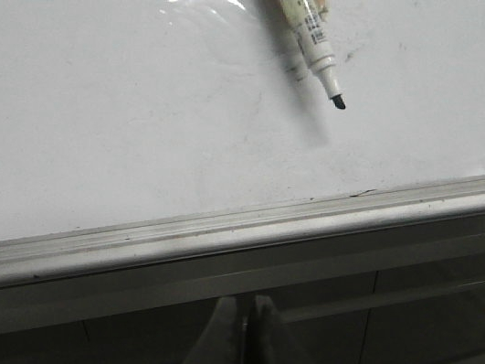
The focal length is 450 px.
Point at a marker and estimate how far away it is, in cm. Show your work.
Location: (301, 14)
Opposite edges: (304, 57), (331, 46)
Apparent size = √((331 - 304)² + (57 - 46)²) = 29 px
Physical size ≈ 1.4 cm
Depth = focal length × physical size / apparent size = 450 × 1.4 / 29 = 21.7 cm
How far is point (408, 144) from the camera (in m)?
0.248
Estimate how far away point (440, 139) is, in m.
0.251
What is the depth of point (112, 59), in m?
0.226
